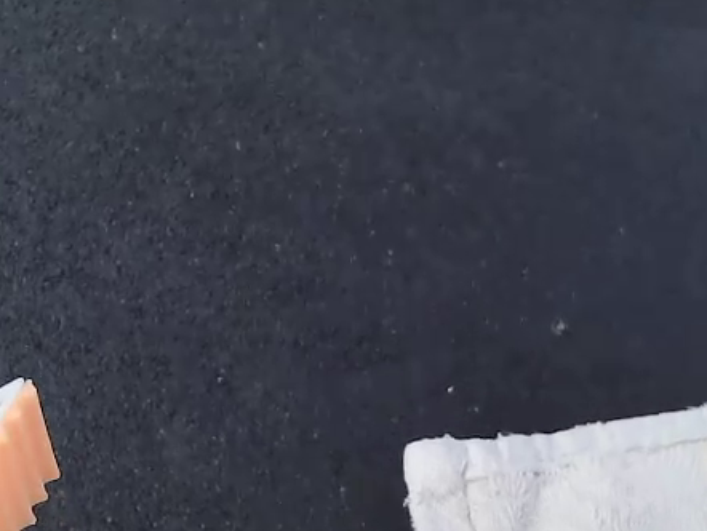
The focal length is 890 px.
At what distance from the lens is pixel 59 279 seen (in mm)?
208

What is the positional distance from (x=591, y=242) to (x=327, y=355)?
82 millimetres

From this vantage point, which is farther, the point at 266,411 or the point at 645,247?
the point at 645,247

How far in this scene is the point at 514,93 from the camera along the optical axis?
0.248 metres

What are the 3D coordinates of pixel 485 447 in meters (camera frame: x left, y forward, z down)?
(-0.031, 0.206, 0.043)

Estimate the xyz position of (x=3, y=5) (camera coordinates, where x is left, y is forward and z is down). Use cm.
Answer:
(10.0, 22.2, -7.3)

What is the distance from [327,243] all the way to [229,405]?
48 mm

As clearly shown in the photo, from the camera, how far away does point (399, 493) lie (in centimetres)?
21.3

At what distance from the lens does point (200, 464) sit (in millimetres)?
205

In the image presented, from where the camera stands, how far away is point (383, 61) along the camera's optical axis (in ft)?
0.791

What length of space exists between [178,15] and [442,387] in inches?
4.85

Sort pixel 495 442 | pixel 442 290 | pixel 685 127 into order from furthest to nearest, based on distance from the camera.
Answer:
pixel 685 127
pixel 442 290
pixel 495 442

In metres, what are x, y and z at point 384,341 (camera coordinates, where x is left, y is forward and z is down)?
(-0.008, 0.222, 0.019)

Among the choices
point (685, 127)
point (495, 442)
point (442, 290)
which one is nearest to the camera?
point (495, 442)

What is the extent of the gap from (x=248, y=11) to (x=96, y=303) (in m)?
0.091

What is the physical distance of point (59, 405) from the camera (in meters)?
0.201

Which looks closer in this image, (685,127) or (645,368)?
(645,368)

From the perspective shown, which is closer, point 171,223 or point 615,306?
point 171,223

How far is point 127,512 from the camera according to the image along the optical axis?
198 millimetres

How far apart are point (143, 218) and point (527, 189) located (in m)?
0.104

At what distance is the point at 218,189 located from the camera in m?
0.222

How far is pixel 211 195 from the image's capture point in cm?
22.2

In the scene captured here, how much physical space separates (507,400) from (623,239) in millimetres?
60
